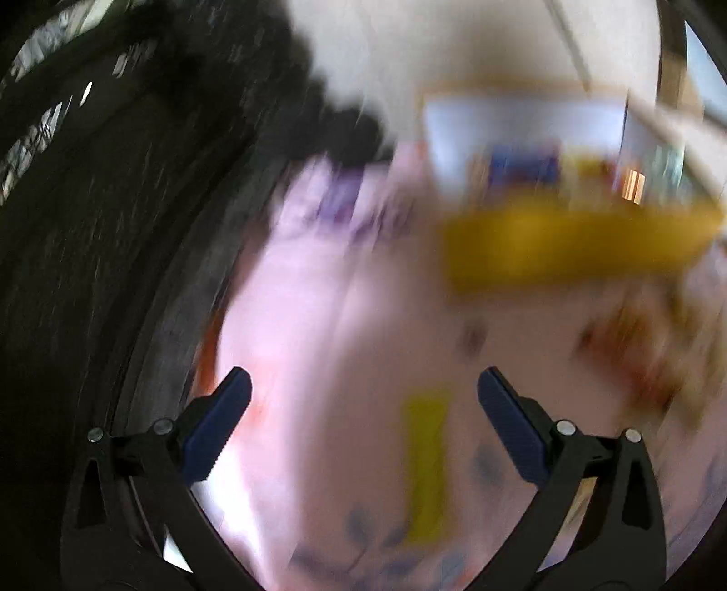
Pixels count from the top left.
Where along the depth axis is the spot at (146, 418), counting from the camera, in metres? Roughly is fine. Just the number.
0.20
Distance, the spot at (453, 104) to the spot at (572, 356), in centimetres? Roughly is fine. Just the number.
32
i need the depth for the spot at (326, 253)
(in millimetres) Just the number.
341
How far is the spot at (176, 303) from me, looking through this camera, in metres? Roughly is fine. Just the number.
0.26
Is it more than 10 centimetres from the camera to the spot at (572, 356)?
yes
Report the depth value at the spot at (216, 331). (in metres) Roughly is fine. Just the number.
0.31
